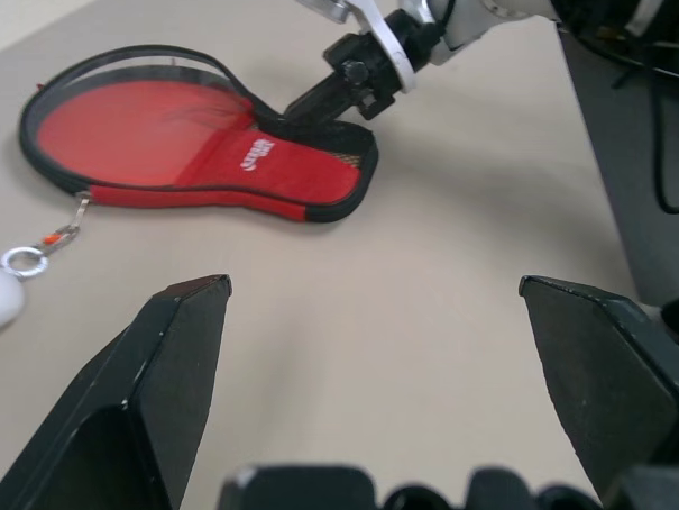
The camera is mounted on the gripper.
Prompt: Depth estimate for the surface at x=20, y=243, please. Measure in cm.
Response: Around 26.6 cm

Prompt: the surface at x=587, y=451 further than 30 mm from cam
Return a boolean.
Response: True

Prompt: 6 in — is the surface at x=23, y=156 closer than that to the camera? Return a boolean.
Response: False

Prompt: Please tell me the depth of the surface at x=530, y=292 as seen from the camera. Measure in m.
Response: Around 0.102 m

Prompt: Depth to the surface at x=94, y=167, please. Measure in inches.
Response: Around 12.3 in

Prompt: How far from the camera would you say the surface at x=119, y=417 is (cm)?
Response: Around 5.8 cm

